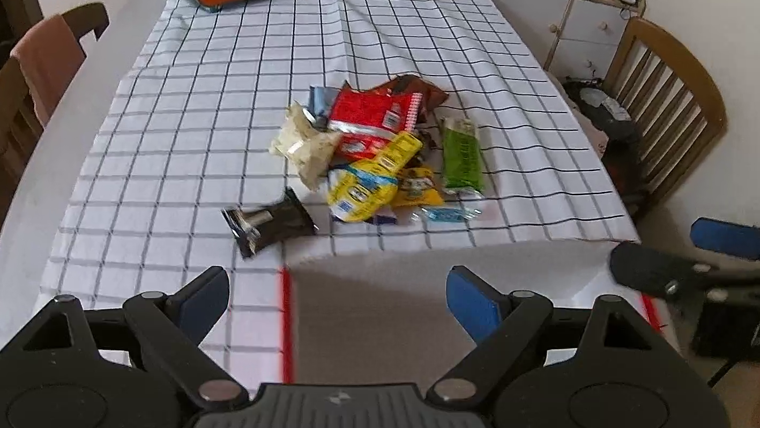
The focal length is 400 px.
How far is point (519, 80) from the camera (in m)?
0.57
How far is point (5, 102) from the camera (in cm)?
52.7
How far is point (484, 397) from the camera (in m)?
0.06
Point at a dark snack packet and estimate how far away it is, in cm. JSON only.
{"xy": [278, 221], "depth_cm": 36.2}
